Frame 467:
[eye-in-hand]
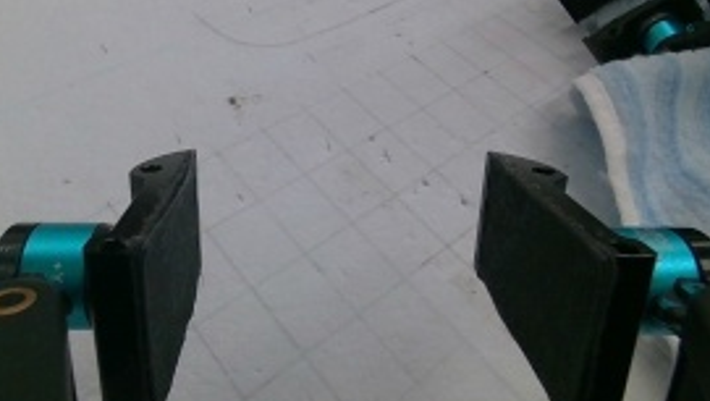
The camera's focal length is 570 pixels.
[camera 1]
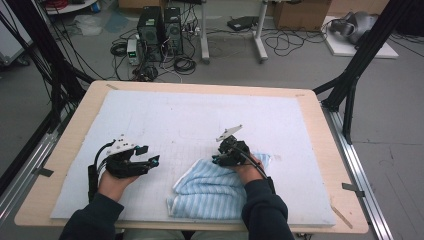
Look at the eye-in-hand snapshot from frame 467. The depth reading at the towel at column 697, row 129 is 204 mm.
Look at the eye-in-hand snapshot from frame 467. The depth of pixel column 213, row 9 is 238 mm.
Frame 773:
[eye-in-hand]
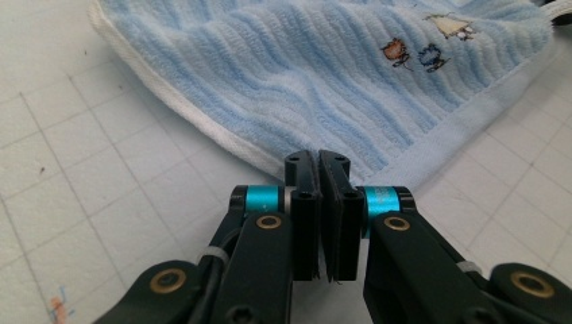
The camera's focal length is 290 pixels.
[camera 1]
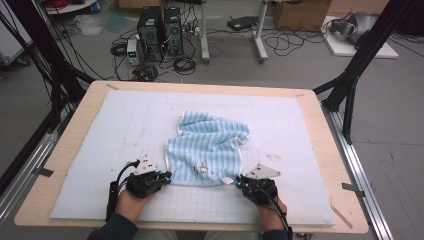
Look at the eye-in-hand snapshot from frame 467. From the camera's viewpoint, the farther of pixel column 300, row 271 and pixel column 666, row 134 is pixel column 666, row 134.
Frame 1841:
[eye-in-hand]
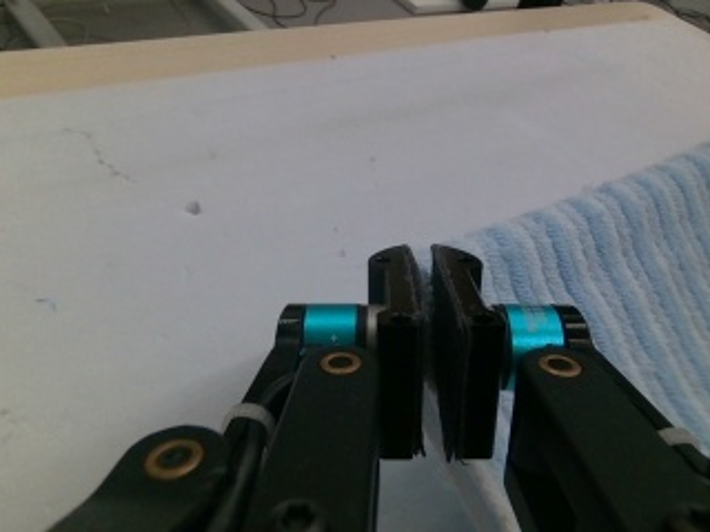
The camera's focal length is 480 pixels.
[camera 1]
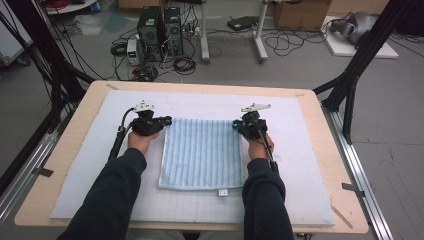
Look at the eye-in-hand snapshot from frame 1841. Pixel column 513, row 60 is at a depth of 332 mm.
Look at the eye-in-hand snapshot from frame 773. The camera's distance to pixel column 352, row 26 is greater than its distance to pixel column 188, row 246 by 44 mm.
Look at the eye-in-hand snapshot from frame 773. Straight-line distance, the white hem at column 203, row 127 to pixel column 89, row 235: 57 mm.
